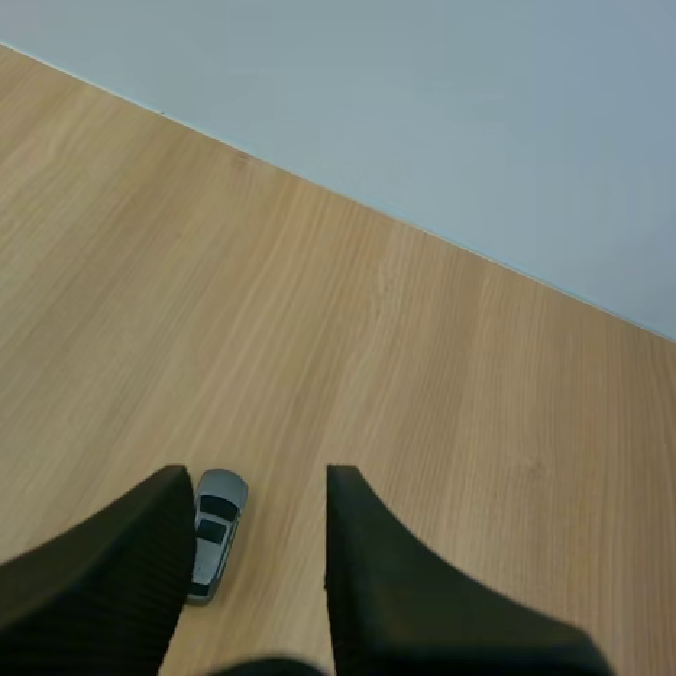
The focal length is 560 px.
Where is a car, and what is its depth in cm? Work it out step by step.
Pixel: (222, 494)
Edge pixels: (194, 602), (227, 470)
Span in the image = sqrt((227 - 194)^2 + (602 - 470)^2) = 136 px
True span: about 6.5 cm
Distance = focal length * true span / span in the image = 560 * 6.5 / 136 = 26.8 cm
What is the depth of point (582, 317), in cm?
45.4
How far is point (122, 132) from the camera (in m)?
0.421
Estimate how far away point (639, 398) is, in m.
0.428
